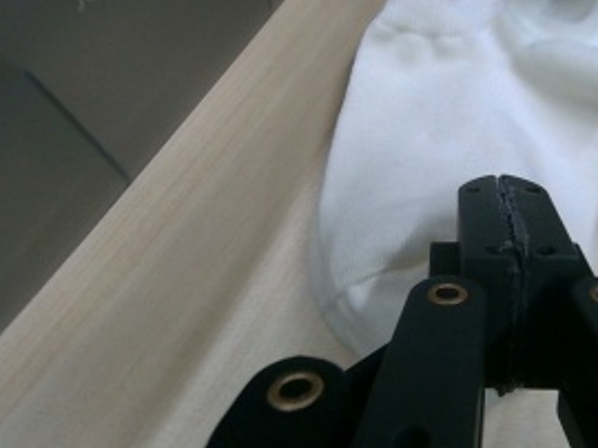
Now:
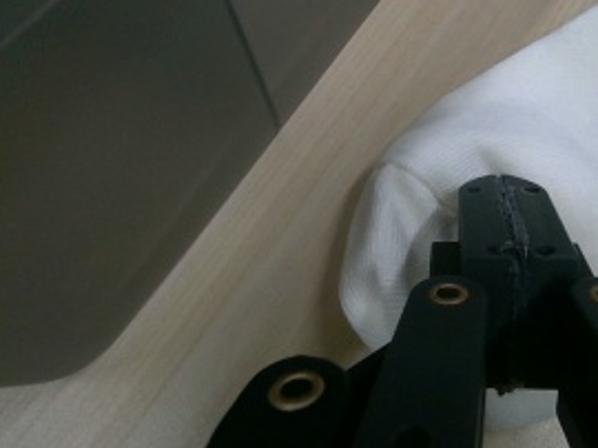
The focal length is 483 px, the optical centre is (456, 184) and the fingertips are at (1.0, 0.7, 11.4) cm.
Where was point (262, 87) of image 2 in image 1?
[95, 144]
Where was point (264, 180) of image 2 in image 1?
[114, 225]
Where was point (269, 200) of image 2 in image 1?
[117, 243]
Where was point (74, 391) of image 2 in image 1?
out of view
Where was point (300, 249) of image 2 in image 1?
[145, 287]
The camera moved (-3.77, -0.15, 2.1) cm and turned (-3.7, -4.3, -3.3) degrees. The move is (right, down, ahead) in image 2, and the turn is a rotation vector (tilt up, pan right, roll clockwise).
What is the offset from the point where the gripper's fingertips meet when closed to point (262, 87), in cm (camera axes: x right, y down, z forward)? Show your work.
In image 1: (95, 144)
Lens distortion: small
With the camera's turn undone = (95, 144) rotated by (3.7, 4.3, 3.3) degrees = (149, 96)
Shift in x = 149 - 262 = -113 px
Pixels from centre = 149 - 456 = -307 px
Depth = (focal length * move right - pixels from centre * move ahead) / shift = (483 * (-3.77) - (-307) * 2.1) / (-113) = (-1820.91 - (-644.7)) / (-113) = -1176.21 / (-113) = 10.4 cm
Right of the camera = (x - centre x) * depth / focal length = (262 - 456) * 10.4 / 483 = -4.2 cm
Down from the camera = (y - centre y) * depth / focal length = (87 - 184) * 10.4 / 483 = -2.1 cm
Offset = (right, down, depth) - fingertips = (-4.2, -2.1, 10.4) - (1.0, 0.7, 11.4) = (-5.2, -2.8, -1.0) cm
Would the fingertips close on that exact spot? no
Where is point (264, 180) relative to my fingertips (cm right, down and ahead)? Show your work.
In image 1: (114, 225)
Lens distortion: small
With the camera's turn undone = (114, 225) rotated by (3.7, 4.3, 3.3) degrees = (166, 175)
Shift in x = 166 - 264 = -98 px
Pixels from centre = 166 - 456 = -290 px
Depth = (focal length * move right - pixels from centre * move ahead) / shift = (483 * (-3.77) - (-290) * 2.1) / (-98) = (-1820.91 - (-609)) / (-98) = -1211.91 / (-98) = 12.4 cm
Right of the camera = (x - centre x) * depth / focal length = (264 - 456) * 12.4 / 483 = -4.9 cm
Down from the camera = (y - centre y) * depth / focal length = (180 - 184) * 12.4 / 483 = -0.1 cm
Offset = (right, down, depth) - fingertips = (-4.9, -0.1, 12.4) - (1.0, 0.7, 11.4) = (-5.9, -0.8, 1.0) cm
Would the fingertips close on that exact spot? no
